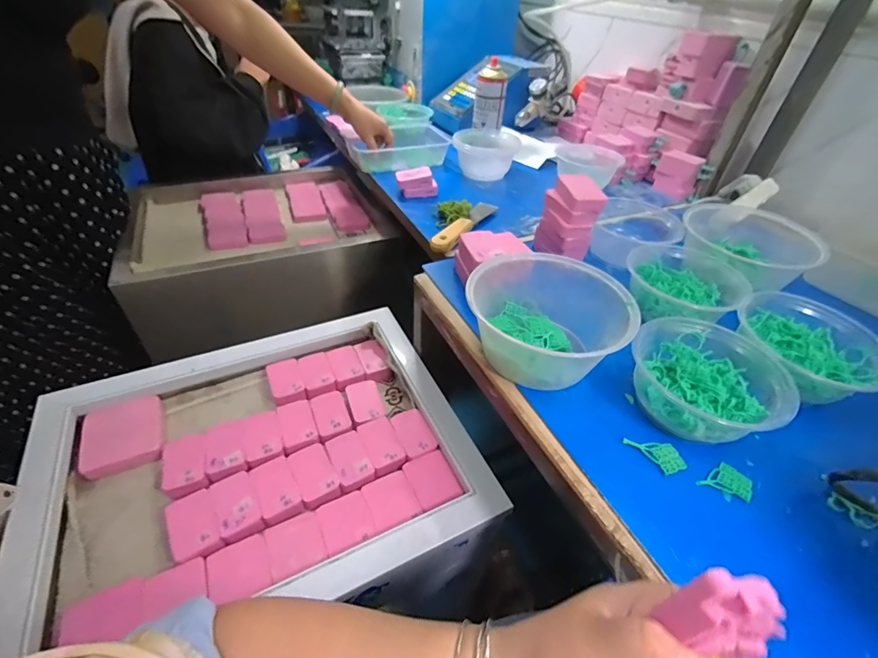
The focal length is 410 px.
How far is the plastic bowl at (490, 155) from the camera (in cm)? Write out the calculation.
Opposite edges: (452, 144), (521, 144)
Actual span across the line of sight ≈ 14.6 cm
Span in the image = 521 − 452 = 69 px
Depth = focal length × actual span ÷ span in the image = 410 × 14.6 ÷ 69 = 86.8 cm
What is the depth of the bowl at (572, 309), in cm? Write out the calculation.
Opposite edges: (472, 312), (640, 313)
Actual span across the line of sight ≈ 18.4 cm
Span in the image = √((640 − 472)² + (313 − 312)²) = 168 px
Depth = focal length × actual span ÷ span in the image = 410 × 18.4 ÷ 168 = 44.9 cm
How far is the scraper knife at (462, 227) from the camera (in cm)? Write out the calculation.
Opposite edges: (434, 252), (487, 203)
Actual span across the line of sight ≈ 11.9 cm
Span in the image = √((487 − 434)² + (252 − 203)²) = 72 px
Depth = focal length × actual span ÷ span in the image = 410 × 11.9 ÷ 72 = 67.8 cm
